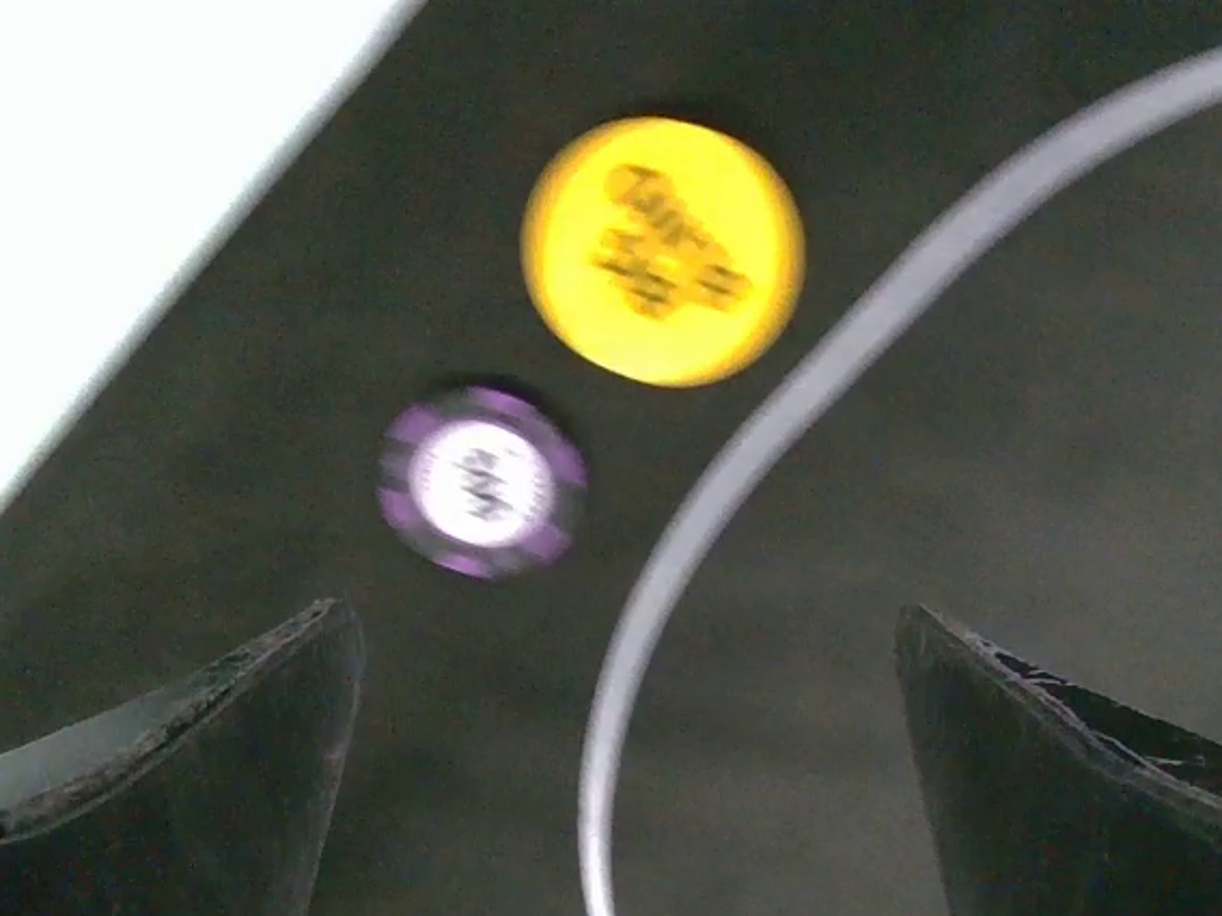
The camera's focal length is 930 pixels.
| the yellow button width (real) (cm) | 5.7 |
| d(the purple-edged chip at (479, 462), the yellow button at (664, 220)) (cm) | 6.1 |
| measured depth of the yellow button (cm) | 18.2 |
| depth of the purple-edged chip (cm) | 19.3 |
